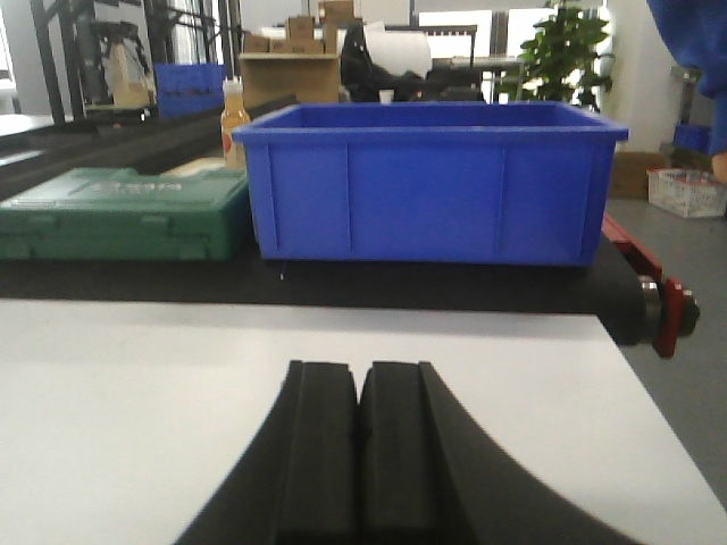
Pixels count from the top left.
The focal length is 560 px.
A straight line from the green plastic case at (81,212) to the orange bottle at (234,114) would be 493 mm long.
